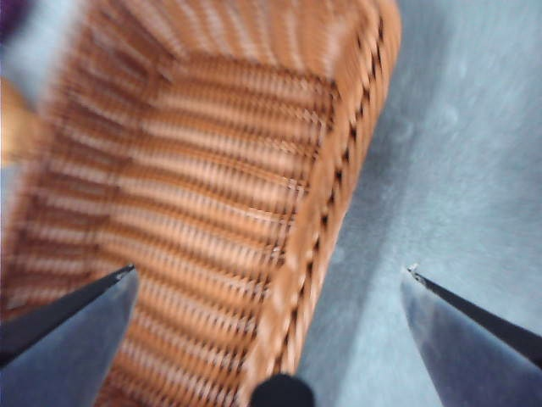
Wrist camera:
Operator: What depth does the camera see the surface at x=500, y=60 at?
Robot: 0.210 m
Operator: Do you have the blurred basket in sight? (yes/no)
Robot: Yes
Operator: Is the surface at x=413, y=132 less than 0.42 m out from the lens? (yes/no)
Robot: Yes
